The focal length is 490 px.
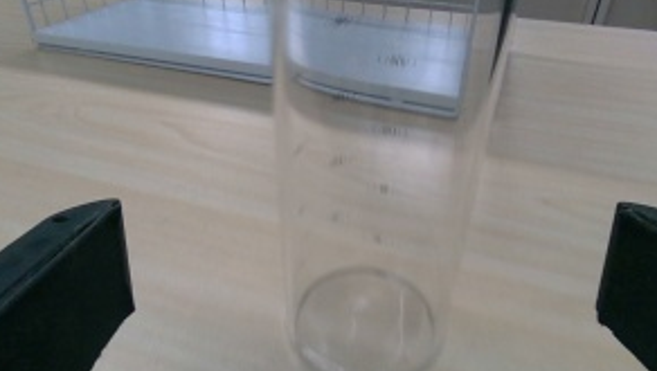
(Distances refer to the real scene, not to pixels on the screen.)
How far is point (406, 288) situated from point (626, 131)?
25.0cm

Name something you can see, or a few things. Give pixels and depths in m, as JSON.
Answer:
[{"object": "bottle", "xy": [381, 160], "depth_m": 0.118}]

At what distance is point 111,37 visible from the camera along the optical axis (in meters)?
0.440

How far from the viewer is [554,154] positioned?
29.1 centimetres

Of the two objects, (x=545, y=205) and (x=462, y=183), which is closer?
(x=462, y=183)

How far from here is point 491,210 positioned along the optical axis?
0.246 metres

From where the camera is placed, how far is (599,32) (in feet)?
1.600

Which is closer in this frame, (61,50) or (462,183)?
(462,183)

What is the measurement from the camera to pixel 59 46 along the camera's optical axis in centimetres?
42.6

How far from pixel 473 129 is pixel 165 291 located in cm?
14.2

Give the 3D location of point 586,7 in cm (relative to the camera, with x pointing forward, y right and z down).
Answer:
(148.5, 77.7, -53.7)

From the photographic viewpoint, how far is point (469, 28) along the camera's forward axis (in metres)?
0.104

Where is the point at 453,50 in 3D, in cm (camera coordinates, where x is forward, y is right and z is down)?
(10.6, 2.7, -2.9)

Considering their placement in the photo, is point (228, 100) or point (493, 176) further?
point (228, 100)

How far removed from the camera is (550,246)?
0.737ft

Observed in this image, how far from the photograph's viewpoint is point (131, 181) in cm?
26.4

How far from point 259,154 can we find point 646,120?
258 mm

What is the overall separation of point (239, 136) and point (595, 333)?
0.704ft
